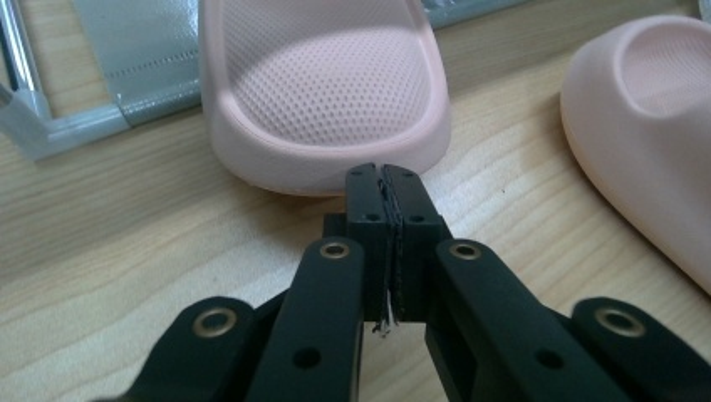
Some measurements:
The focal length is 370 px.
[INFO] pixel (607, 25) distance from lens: 221 millimeters
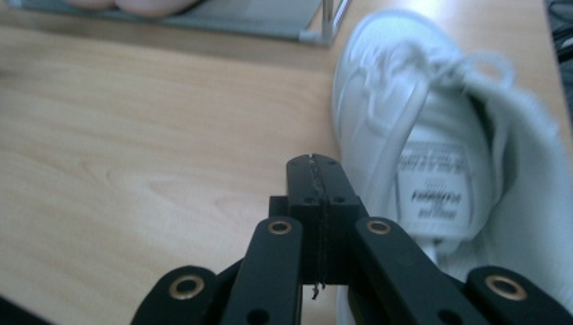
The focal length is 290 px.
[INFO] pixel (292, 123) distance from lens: 251 millimeters
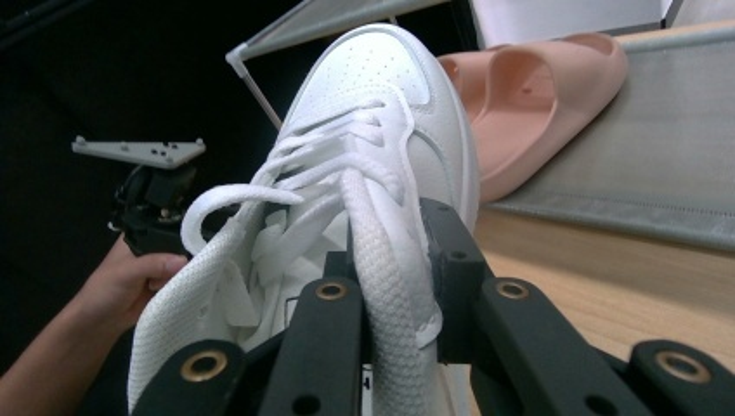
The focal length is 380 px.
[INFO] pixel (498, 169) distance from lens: 320 millimeters
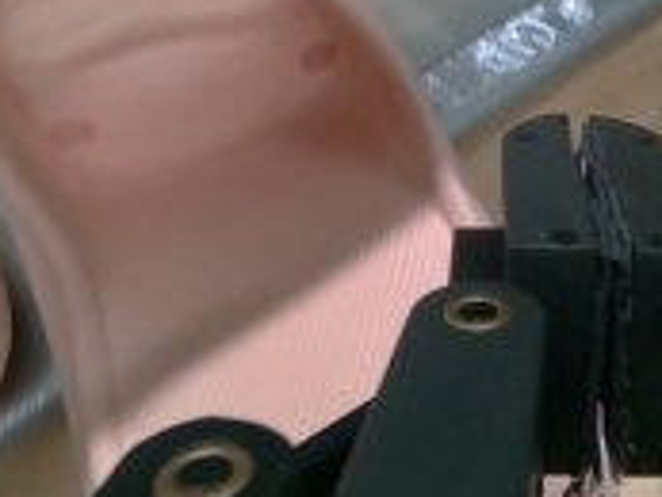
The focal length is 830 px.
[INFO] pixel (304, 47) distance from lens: 178 millimeters
